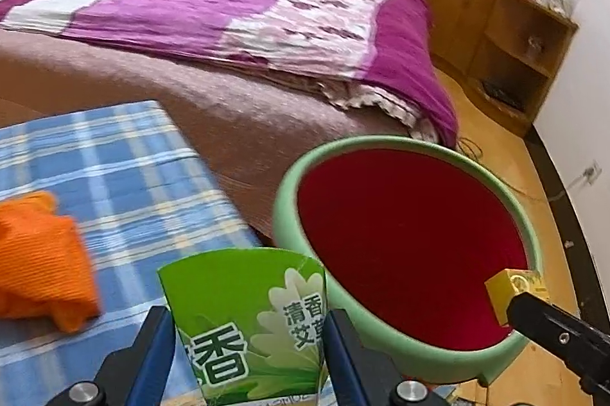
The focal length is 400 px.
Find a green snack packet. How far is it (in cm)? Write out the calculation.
Location: (249, 311)
Opposite edges: (191, 366), (322, 321)
Apparent size = sqrt((322 - 191)^2 + (366 - 321)^2) = 139 px
Actual size: about 4.1 cm
Depth = focal length * actual size / apparent size = 400 * 4.1 / 139 = 11.8 cm
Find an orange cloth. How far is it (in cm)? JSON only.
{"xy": [31, 265], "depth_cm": 19.8}
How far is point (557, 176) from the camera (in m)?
1.480
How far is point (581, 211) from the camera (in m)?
1.215
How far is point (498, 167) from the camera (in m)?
1.627
